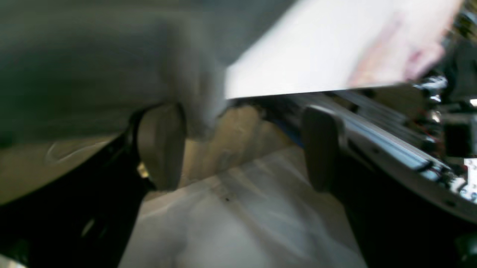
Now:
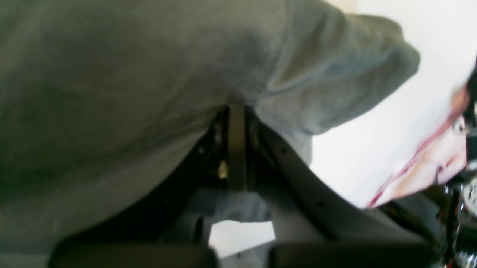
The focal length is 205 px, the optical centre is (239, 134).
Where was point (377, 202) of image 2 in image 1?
[358, 75]
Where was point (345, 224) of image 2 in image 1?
on the gripper
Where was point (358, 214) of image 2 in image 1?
on the gripper
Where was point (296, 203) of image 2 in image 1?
on the gripper
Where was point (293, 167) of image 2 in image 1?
on the gripper
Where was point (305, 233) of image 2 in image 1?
on the gripper
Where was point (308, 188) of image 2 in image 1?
on the gripper
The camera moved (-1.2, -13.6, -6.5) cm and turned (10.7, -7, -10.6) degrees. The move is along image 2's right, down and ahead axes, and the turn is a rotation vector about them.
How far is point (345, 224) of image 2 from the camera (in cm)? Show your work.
Match in image 1: it moves with the camera, so can't triangulate
Estimated depth ~ 5.2 cm
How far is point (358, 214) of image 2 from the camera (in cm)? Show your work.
Match in image 1: it moves with the camera, so can't triangulate
Estimated depth ~ 5.5 cm
